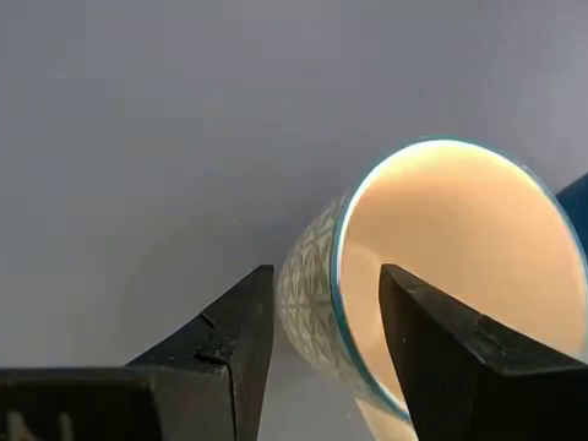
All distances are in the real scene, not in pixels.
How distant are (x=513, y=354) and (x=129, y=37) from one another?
23.8cm

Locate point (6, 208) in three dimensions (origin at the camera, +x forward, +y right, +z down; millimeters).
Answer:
(182, -131, -5)

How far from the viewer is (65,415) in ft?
0.117

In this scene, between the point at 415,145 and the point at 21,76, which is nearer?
the point at 415,145

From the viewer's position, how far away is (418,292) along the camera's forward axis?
8.5cm

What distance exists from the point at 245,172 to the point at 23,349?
130mm

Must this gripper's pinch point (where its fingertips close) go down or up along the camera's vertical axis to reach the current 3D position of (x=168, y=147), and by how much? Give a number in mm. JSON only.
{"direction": "up", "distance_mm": 57}

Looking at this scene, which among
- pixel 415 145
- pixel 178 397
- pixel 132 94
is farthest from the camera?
pixel 132 94

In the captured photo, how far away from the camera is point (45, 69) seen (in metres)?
0.203

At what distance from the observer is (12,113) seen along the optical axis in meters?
0.193

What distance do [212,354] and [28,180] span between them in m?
0.173

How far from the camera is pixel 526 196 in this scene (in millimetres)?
133

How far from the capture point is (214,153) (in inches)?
8.53

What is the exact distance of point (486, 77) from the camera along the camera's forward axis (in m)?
0.294

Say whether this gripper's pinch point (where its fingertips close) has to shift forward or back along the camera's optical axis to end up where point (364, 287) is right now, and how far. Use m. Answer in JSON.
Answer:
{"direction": "forward", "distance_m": 0.099}

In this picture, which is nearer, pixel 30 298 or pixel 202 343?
pixel 202 343

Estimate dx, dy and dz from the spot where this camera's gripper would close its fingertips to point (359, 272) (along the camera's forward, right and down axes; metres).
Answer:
(0.099, 0.022, 0.009)

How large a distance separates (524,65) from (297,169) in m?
0.222

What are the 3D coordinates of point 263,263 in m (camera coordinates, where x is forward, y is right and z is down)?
(0.209, -0.016, 0.023)

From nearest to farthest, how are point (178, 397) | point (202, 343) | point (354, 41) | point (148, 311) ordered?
point (178, 397), point (202, 343), point (148, 311), point (354, 41)

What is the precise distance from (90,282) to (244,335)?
0.143 m

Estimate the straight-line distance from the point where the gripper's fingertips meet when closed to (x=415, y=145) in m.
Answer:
0.050

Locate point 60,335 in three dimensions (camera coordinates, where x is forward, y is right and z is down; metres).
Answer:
(0.176, -0.103, 0.050)

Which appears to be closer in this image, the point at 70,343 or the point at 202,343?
the point at 202,343

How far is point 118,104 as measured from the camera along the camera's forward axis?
209mm

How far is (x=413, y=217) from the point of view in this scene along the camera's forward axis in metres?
0.169

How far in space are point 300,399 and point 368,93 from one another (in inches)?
7.39
